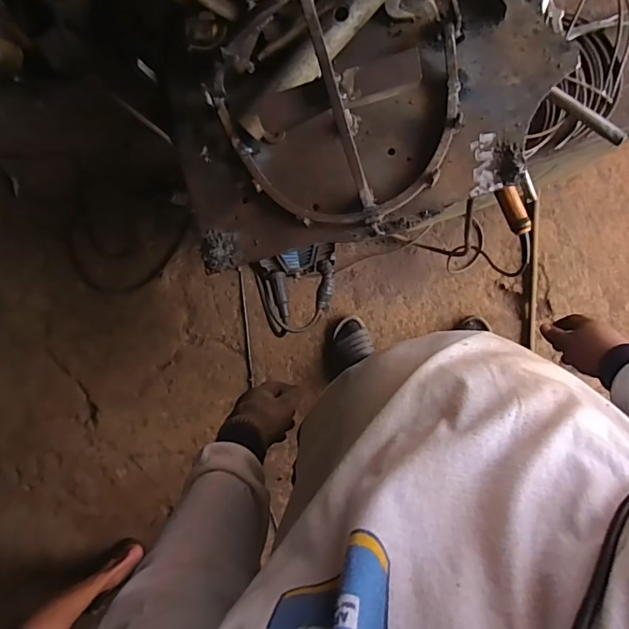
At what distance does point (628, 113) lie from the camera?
0.659 m

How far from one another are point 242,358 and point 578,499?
108.3 cm

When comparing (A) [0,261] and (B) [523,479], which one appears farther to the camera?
(A) [0,261]

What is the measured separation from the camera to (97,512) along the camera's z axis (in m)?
1.258

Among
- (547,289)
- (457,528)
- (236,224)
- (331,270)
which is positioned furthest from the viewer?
(547,289)

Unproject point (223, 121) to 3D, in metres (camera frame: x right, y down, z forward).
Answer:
(-0.093, -0.199, 0.452)

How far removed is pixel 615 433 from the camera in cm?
27.9

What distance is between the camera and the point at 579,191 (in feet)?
3.636

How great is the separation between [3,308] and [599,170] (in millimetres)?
1667

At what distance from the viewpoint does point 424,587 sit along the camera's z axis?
18.8 cm

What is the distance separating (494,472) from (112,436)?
1.253 meters

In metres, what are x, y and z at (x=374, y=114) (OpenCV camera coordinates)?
(0.062, -0.206, 0.445)

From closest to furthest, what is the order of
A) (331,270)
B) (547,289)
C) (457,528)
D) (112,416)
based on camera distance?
(457,528)
(331,270)
(547,289)
(112,416)

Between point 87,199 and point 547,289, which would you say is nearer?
point 547,289

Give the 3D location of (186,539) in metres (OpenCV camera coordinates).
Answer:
(-0.099, 0.174, 0.363)

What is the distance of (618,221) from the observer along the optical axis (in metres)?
1.098

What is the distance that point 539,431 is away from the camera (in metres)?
0.259

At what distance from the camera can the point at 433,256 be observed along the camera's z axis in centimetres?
117.6

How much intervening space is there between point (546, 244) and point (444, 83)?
0.848 metres

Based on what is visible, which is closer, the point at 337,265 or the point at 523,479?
the point at 523,479

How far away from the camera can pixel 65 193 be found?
131.0 cm

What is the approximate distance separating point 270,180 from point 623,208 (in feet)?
3.452

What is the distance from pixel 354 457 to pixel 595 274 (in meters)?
1.111
